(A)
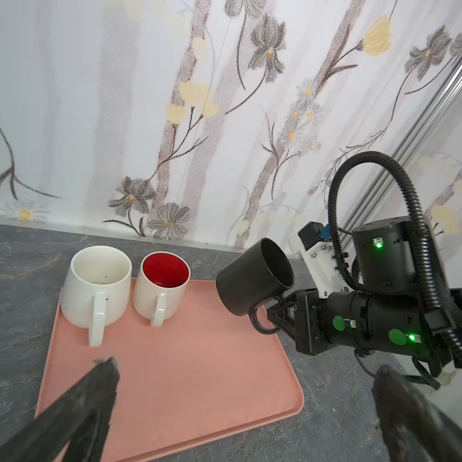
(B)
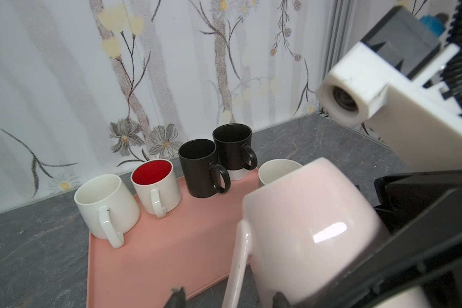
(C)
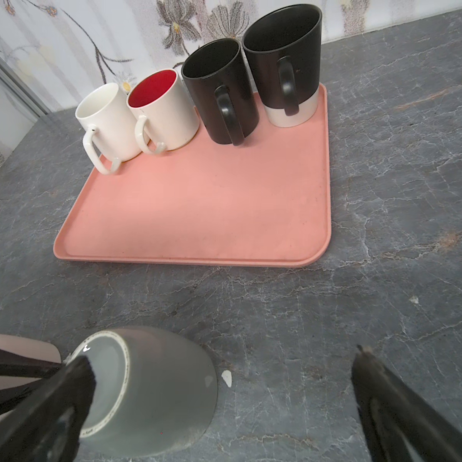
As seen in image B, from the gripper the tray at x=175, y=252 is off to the left.
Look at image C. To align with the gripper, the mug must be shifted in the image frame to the left.
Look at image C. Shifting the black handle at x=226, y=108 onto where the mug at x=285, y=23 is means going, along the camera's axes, 7.1 centimetres right, 10.2 centimetres up and 1.5 centimetres forward.
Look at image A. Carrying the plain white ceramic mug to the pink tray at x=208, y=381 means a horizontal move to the right in the frame.
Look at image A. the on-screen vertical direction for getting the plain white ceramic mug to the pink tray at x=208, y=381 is down
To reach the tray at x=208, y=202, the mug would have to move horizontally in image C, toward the left.
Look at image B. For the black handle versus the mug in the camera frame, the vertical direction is up.
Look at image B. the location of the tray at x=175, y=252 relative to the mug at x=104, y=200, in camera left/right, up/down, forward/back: 11.7 centimetres right, 8.7 centimetres down and 1.5 centimetres forward
